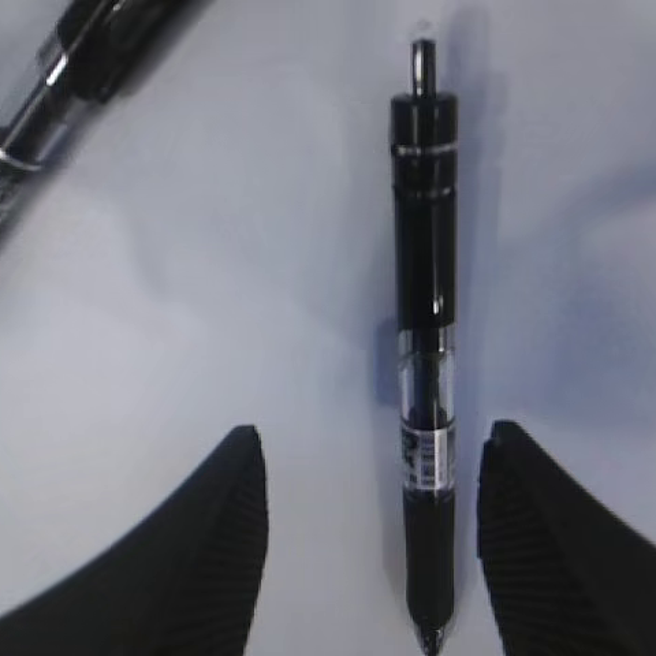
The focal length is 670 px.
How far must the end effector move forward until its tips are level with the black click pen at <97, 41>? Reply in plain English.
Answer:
The black click pen at <97, 41> lies ahead of the gripper tips, along the gripper axis, by 2.6 centimeters.
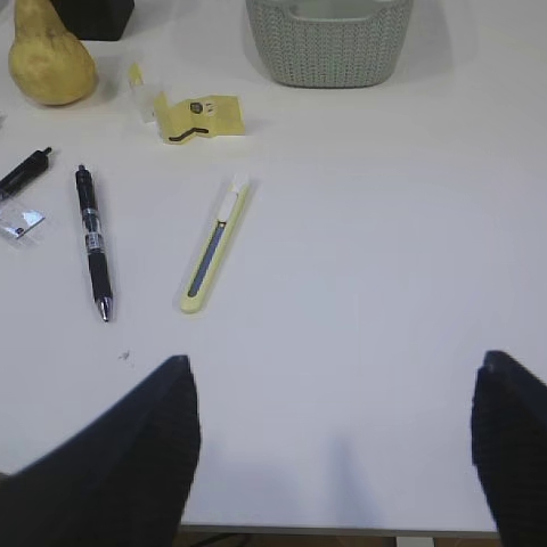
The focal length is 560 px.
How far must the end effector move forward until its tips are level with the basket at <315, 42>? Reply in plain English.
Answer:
The basket at <315, 42> lies ahead of the gripper tips, along the gripper axis, by 41.2 centimeters.
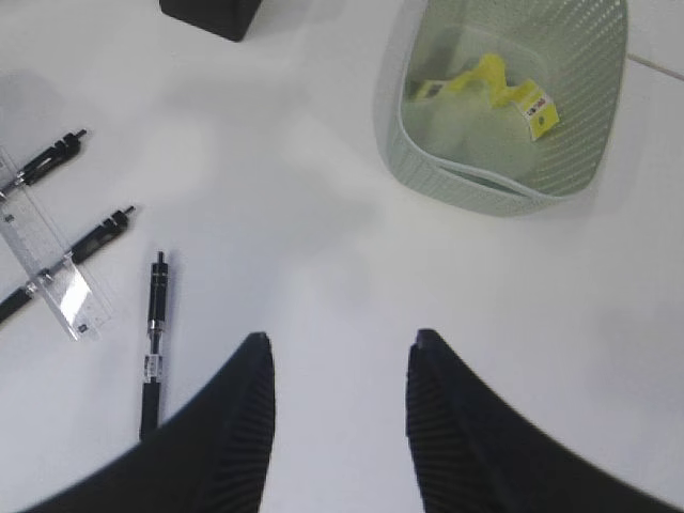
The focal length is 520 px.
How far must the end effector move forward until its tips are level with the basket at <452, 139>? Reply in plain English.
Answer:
The basket at <452, 139> lies ahead of the gripper tips, along the gripper axis, by 34.3 centimeters.
